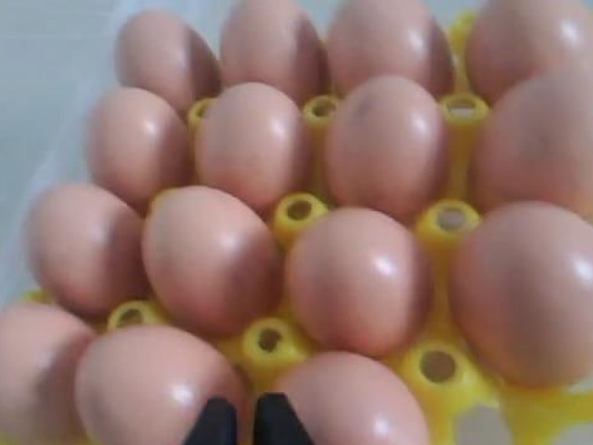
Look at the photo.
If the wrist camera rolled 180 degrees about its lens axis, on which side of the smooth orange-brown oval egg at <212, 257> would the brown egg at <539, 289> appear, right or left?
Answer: left
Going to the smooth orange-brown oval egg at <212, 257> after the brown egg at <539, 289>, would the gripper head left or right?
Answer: left
